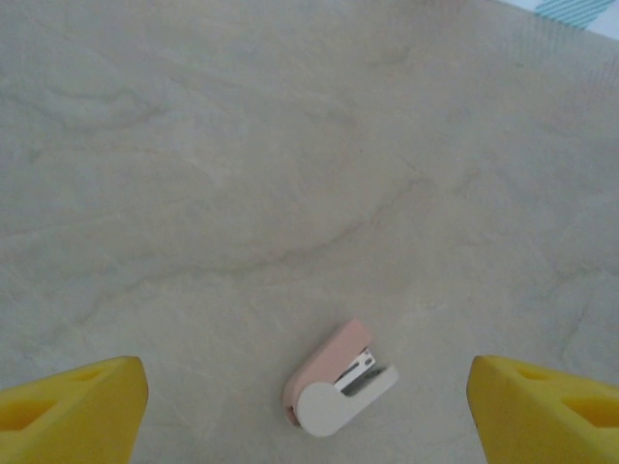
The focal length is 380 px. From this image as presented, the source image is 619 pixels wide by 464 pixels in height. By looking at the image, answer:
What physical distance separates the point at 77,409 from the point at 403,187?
10.57 inches

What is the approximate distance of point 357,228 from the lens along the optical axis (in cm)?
27.0

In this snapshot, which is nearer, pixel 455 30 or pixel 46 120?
pixel 46 120

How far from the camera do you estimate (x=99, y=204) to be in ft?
0.725

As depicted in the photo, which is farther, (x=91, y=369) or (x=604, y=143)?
(x=604, y=143)

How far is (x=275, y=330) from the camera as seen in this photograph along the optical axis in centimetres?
22.5

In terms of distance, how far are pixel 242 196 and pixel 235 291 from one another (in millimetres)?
64

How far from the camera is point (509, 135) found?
36.5 centimetres

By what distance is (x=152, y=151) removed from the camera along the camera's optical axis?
244 mm

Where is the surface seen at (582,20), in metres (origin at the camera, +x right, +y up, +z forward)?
(0.361, 0.275, 0.487)

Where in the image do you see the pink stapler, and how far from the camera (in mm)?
(338,392), 197 mm

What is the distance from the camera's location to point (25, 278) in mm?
195

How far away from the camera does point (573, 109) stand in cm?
41.8

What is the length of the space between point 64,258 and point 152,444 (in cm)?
10.8

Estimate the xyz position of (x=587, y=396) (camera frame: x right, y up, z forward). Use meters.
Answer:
(0.053, -0.030, 0.070)

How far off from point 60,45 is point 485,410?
12.25 inches

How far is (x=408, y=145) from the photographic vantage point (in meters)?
0.317
